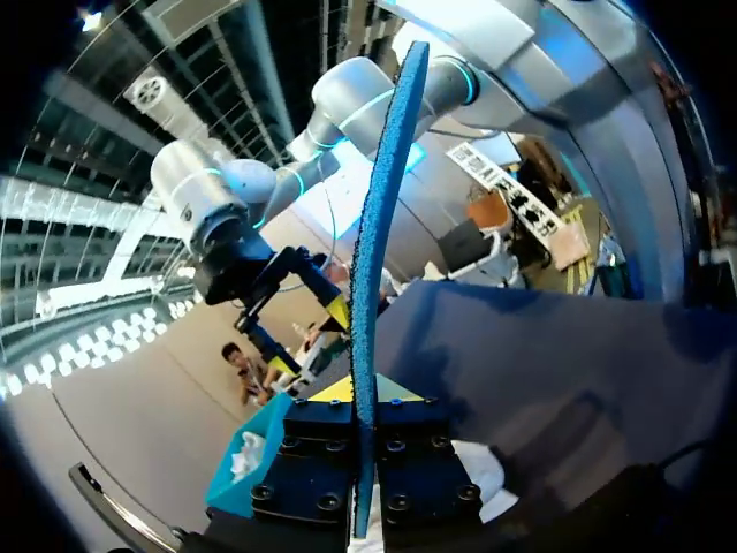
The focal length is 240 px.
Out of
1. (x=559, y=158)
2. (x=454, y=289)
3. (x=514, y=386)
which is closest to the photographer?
(x=514, y=386)

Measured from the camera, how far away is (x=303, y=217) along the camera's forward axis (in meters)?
2.213

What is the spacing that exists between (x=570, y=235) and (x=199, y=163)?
2.102 meters

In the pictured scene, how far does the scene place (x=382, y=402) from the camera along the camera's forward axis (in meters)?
0.083

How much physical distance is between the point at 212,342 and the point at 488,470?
2.788m

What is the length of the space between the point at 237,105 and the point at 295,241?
4.204 metres

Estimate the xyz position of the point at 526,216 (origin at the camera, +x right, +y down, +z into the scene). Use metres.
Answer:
(1.367, -0.565, 1.701)

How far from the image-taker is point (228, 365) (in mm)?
2218

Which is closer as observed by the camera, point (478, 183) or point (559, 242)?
point (559, 242)

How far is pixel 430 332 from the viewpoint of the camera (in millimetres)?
637

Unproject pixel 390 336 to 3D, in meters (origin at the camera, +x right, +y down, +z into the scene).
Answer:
(0.083, 0.186, 0.814)

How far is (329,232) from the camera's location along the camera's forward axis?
205.4 cm

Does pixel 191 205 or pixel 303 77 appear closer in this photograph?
pixel 191 205

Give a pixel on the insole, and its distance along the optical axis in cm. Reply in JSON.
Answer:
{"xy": [374, 265], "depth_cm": 7.1}

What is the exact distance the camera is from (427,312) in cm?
74.1

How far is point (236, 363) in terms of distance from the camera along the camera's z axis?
2.087 metres

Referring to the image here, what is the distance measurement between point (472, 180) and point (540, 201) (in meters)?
0.727

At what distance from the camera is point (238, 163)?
0.325 meters
